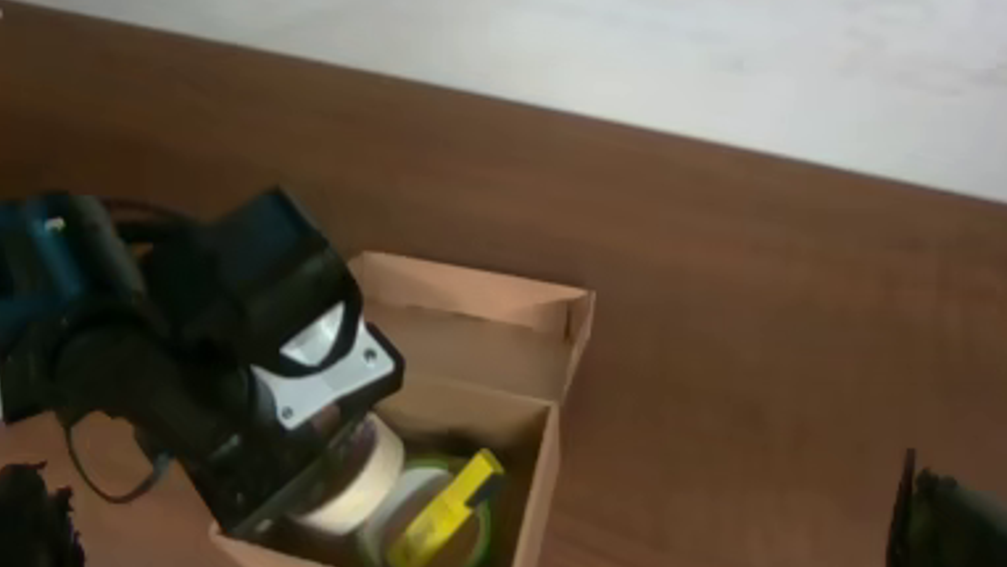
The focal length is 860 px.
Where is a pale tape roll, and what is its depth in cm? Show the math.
Location: (341, 512)
Opposite edges: (322, 530), (394, 433)
Apparent size = sqrt((394 - 322)^2 + (530 - 433)^2) = 121 px
Real size ≈ 7.8 cm
Depth = focal length * real size / apparent size = 860 * 7.8 / 121 = 55.4 cm
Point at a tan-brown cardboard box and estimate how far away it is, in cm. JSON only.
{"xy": [486, 328], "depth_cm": 70.4}
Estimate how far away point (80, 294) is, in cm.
33.0
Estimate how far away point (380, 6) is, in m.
0.840
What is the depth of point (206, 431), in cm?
41.3
